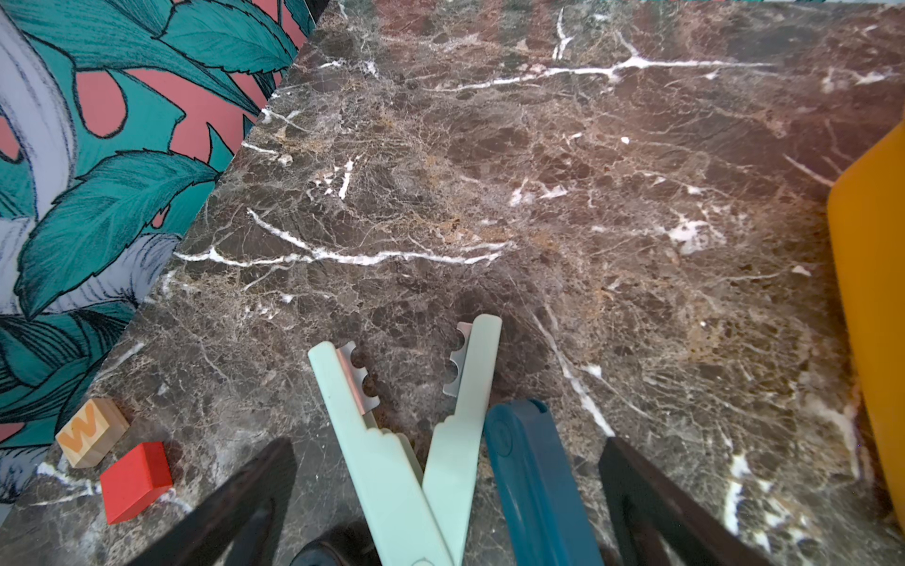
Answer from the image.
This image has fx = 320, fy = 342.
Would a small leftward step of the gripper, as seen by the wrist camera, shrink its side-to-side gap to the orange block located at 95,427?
Yes

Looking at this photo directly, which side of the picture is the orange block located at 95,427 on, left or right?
Left

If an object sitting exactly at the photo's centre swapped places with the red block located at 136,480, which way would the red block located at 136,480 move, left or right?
Right

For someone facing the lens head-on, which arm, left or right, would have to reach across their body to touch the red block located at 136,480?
Left

